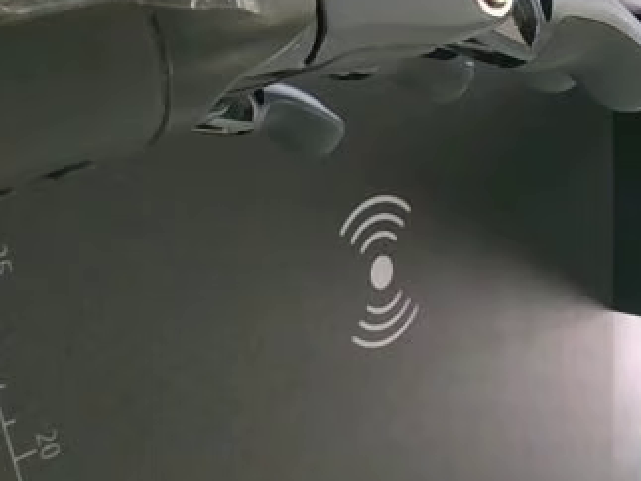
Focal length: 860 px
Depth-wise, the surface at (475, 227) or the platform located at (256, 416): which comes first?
platform located at (256, 416)
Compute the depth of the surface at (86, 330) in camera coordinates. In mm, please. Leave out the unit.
252
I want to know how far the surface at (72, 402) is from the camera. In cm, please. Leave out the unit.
25.2
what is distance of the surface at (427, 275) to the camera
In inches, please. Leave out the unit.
14.2
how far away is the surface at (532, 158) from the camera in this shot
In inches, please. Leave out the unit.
16.0
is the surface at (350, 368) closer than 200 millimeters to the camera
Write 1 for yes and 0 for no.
0
